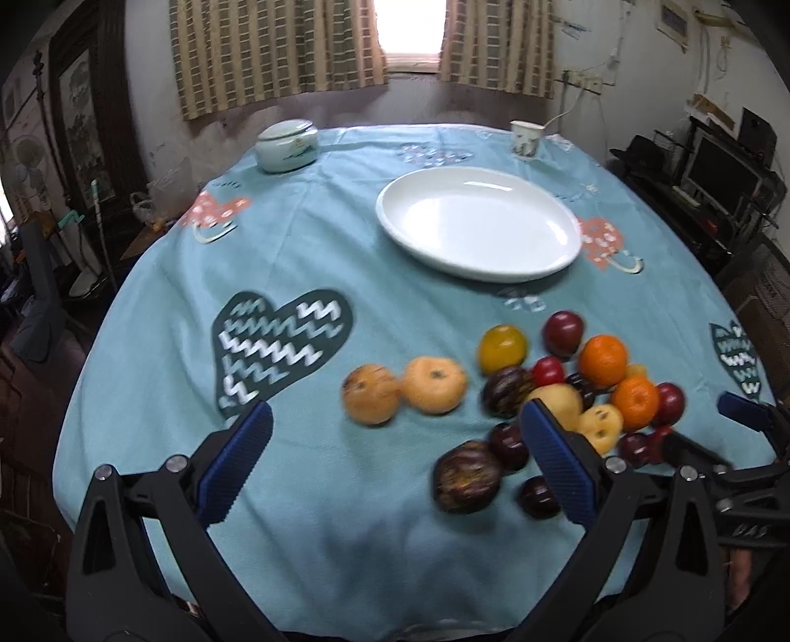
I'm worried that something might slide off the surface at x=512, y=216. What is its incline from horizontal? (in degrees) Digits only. 3
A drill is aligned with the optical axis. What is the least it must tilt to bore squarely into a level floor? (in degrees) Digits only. 40
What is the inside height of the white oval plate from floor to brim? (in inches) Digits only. 1.2
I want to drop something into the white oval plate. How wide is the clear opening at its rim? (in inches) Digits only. 9.6
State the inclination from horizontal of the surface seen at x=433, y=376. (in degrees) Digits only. 7
